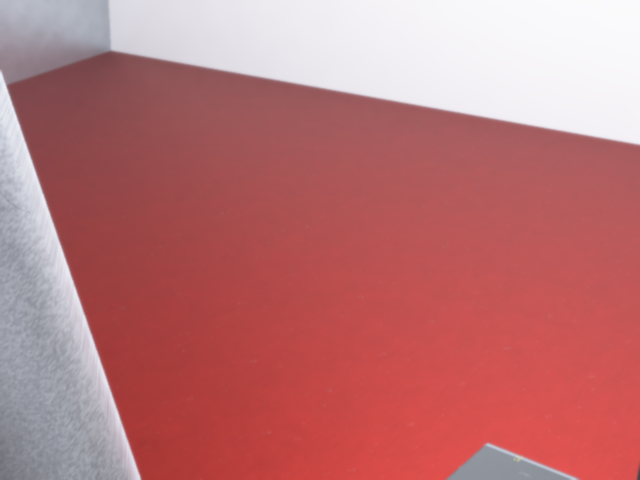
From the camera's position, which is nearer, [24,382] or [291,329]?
[24,382]

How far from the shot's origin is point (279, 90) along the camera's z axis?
13.185 ft

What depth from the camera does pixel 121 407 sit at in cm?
213.6

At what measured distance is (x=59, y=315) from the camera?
281mm

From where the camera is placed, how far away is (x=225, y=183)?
3.19 m

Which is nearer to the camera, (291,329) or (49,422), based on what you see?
(49,422)

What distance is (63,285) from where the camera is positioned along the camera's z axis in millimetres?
286

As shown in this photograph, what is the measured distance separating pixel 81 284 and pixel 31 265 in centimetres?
237.4

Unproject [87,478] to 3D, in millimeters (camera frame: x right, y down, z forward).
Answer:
(-57, 58, 288)

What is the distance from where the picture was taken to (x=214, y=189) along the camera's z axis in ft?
10.33

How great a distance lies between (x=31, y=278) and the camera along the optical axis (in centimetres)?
27.2

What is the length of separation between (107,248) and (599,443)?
1.27 m

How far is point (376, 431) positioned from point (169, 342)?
508 mm

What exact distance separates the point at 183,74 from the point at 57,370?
3967 millimetres

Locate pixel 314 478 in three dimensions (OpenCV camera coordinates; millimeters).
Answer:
(-9, 393, 1948)

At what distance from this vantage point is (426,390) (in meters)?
2.21

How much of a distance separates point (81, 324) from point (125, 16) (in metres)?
4.22

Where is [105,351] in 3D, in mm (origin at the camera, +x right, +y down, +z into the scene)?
(-422, 219, 2325)

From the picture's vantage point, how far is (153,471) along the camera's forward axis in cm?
195.6

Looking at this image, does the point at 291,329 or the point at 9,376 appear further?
the point at 291,329
